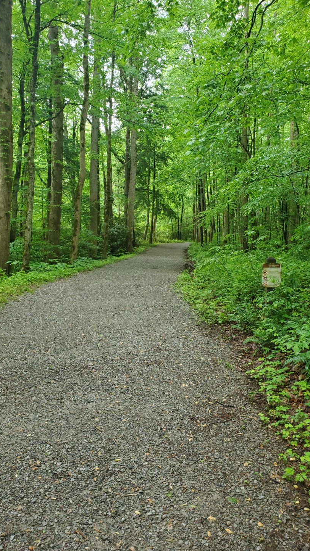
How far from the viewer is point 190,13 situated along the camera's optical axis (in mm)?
14104

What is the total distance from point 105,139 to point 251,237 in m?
12.3

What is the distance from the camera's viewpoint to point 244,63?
4.70 m

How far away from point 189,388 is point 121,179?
24.7 meters

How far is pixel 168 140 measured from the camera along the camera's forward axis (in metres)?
23.9

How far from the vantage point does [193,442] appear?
2.53 meters

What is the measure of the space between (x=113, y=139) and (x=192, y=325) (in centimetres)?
1410

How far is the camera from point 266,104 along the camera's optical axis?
17.7 ft

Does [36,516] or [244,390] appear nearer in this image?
[36,516]

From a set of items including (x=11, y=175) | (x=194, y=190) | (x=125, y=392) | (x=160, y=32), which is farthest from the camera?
(x=194, y=190)

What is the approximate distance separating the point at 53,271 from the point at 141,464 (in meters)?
8.44

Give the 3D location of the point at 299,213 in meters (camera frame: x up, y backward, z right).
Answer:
(2.12, -9.96, 4.93)

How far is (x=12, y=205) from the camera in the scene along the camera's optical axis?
40.5ft

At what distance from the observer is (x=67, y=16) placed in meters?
9.66

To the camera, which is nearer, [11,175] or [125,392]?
[125,392]

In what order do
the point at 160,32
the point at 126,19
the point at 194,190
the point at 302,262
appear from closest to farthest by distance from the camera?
the point at 126,19 < the point at 302,262 < the point at 160,32 < the point at 194,190

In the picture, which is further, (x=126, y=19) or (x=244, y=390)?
(x=126, y=19)

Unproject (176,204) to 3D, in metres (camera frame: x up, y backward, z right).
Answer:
(8.52, -34.93, 2.54)

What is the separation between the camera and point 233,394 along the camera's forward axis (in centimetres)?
326

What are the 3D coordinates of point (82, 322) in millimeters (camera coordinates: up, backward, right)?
(-878, -5477, -1349)

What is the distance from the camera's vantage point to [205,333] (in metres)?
5.13

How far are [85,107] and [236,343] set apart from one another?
1035cm

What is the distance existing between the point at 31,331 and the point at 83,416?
2592mm
